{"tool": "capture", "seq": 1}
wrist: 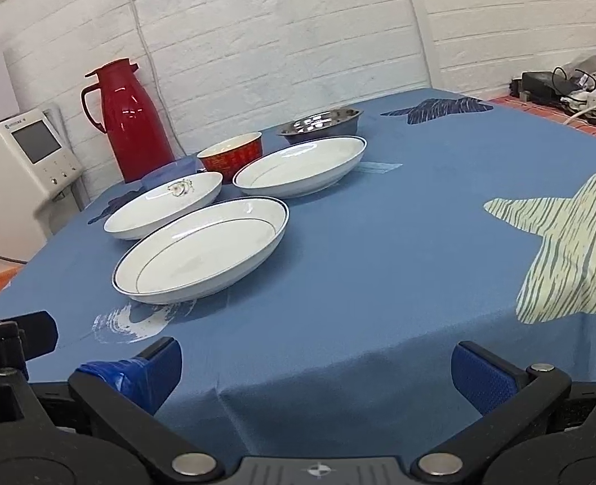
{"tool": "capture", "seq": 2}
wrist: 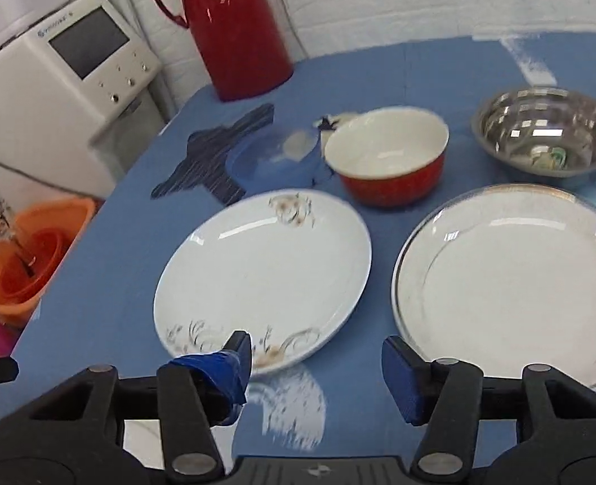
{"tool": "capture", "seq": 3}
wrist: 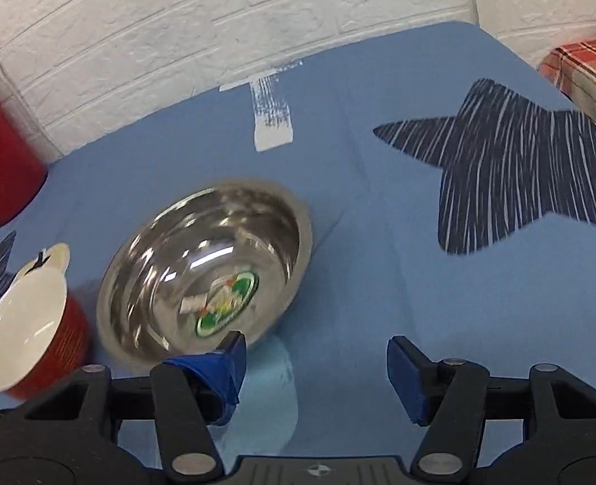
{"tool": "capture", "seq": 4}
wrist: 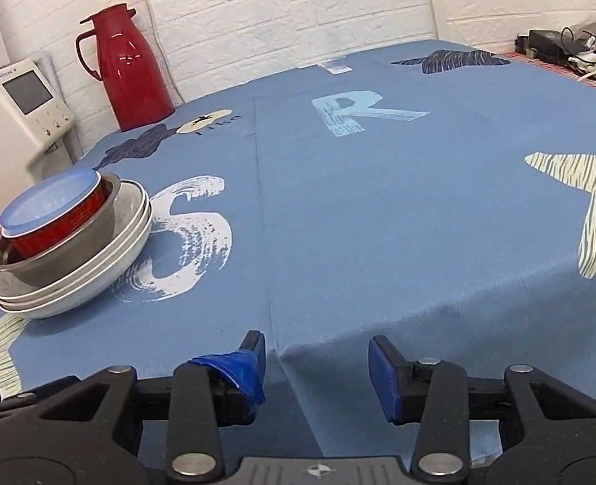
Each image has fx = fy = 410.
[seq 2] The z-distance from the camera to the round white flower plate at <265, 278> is 35.0 cm.
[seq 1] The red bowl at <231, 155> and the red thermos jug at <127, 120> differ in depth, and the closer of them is the red bowl.
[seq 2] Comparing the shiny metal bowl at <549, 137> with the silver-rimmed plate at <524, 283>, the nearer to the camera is the silver-rimmed plate.
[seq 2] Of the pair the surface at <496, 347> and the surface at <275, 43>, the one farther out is the surface at <275, 43>.
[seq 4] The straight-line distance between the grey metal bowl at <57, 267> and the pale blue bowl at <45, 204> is 7.4 cm.
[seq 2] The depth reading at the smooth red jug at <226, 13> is 57.2 cm.
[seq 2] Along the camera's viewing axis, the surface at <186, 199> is 49.0 cm out.
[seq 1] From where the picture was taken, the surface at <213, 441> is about 24.5 cm away.
